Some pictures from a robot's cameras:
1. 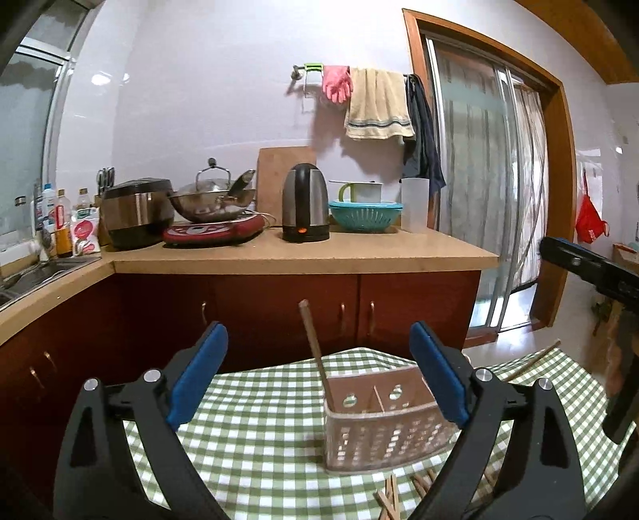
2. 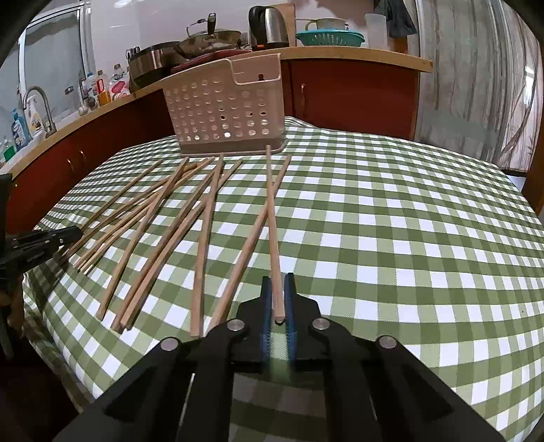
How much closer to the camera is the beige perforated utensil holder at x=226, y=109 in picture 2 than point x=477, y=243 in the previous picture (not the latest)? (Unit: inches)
45.6 inches
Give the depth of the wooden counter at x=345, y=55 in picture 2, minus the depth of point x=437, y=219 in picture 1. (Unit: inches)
-31.3 inches
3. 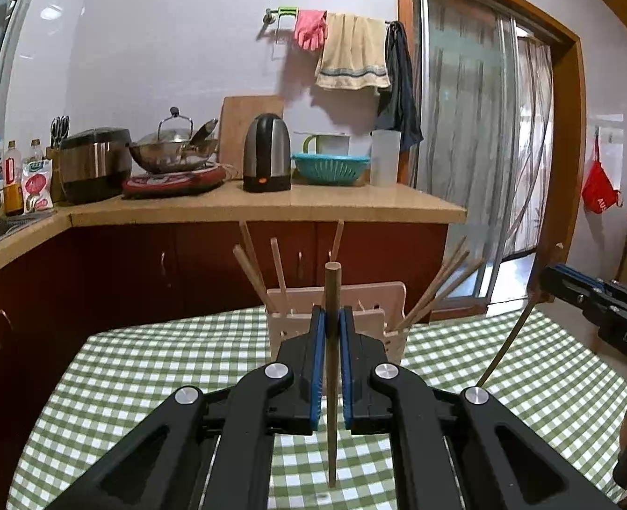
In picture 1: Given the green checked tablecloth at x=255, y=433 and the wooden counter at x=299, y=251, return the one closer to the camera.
the green checked tablecloth
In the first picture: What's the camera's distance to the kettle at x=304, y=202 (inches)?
26.9 inches
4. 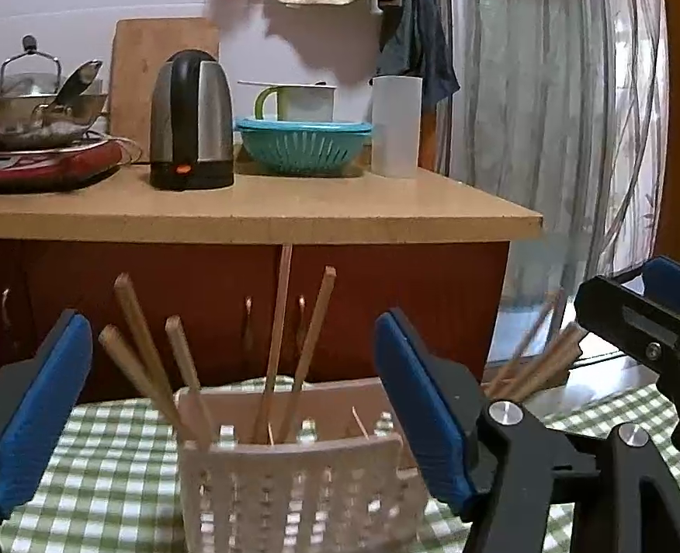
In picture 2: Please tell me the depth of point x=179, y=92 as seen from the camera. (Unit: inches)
10.3 inches
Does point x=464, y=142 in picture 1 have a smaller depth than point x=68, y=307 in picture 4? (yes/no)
no
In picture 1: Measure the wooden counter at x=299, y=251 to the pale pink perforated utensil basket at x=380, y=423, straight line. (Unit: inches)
18.7 inches
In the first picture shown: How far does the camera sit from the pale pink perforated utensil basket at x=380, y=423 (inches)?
7.7 inches
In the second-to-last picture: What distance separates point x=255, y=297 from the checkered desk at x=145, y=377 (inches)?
16.1 inches
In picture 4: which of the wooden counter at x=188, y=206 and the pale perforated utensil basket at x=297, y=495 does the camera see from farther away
the wooden counter
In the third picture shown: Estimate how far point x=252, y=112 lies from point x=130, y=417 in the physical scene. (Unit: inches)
43.8 inches
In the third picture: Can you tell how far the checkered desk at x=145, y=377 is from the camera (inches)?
14.7 inches
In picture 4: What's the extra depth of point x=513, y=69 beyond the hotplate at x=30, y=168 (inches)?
34.2 inches
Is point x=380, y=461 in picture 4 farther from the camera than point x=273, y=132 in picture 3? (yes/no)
no
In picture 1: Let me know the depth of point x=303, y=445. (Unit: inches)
11.1 inches
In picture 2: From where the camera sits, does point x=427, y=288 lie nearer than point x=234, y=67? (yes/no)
yes
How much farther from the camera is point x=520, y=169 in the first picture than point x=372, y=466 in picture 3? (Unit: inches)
34.2 inches
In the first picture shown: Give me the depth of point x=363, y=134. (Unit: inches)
37.3 inches
